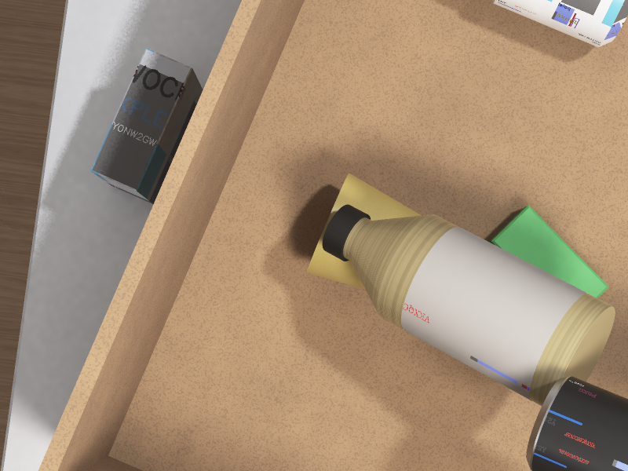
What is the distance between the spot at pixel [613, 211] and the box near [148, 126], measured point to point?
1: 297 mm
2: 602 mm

1

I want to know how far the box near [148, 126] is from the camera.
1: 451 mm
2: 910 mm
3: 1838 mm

2

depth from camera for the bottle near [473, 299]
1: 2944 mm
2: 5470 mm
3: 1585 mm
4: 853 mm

4

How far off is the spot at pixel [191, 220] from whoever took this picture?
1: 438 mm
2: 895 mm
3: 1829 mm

2

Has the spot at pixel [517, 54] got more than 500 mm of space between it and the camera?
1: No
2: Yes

2

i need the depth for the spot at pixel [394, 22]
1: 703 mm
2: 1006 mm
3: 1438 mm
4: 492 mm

2

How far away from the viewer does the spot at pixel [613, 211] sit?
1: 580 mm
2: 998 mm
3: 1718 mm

2

